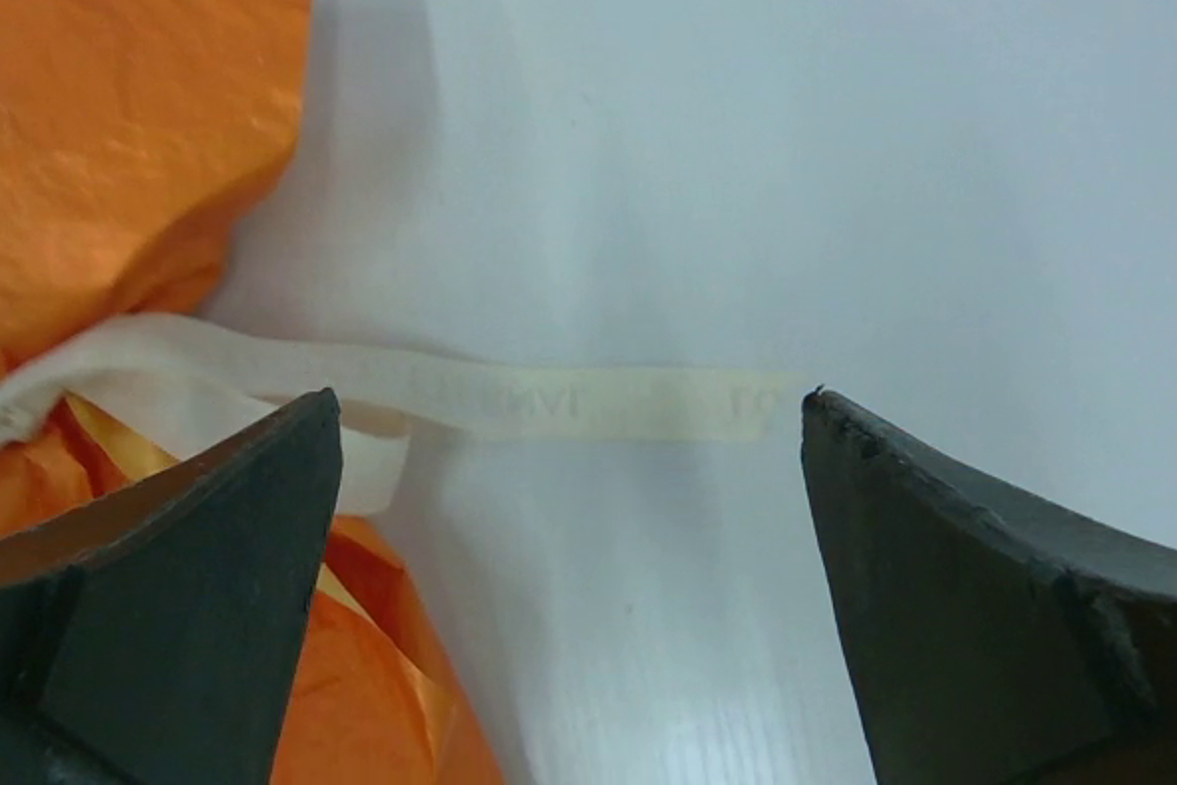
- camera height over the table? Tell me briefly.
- The camera is 27.1 centimetres above the table.
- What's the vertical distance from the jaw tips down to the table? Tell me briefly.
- The fingertips are 12.5 centimetres off the table.
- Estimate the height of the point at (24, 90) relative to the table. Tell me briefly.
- Relative to the table, the height of the point at (24, 90) is 8.9 centimetres.
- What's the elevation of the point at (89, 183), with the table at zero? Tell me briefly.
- Relative to the table, the height of the point at (89, 183) is 7.9 centimetres.
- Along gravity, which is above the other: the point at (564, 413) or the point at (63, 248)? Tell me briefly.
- Of the point at (564, 413) and the point at (63, 248), the point at (63, 248) is higher.
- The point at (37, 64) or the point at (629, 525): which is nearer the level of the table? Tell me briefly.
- The one that's lower is the point at (629, 525).
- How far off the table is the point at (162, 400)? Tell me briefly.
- The point at (162, 400) is 4.3 centimetres above the table.
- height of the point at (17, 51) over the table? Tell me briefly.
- Relative to the table, the height of the point at (17, 51) is 9.0 centimetres.
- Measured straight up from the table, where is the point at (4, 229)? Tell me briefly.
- Measured up from the table, the point at (4, 229) is at 7.7 centimetres.
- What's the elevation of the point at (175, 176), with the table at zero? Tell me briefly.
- The point at (175, 176) is 7.4 centimetres above the table.
